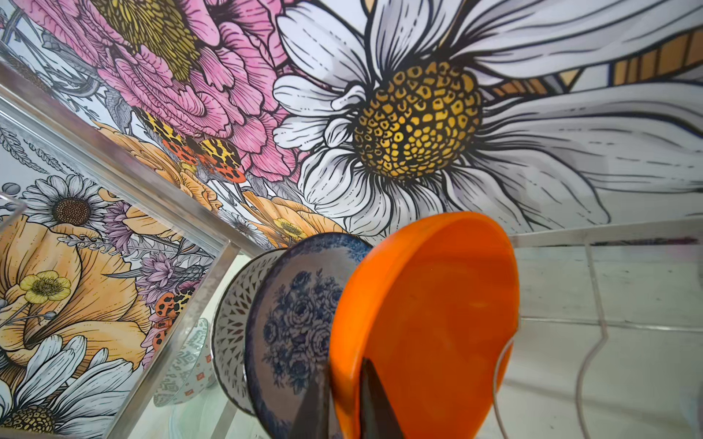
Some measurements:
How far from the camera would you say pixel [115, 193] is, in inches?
around 21.6 inches

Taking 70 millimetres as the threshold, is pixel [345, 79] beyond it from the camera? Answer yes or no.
yes

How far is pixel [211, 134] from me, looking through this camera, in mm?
around 290 millimetres

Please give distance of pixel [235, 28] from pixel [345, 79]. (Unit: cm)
around 8.4 centimetres

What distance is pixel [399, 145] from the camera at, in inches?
around 7.6 inches

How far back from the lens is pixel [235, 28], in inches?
around 6.7 inches

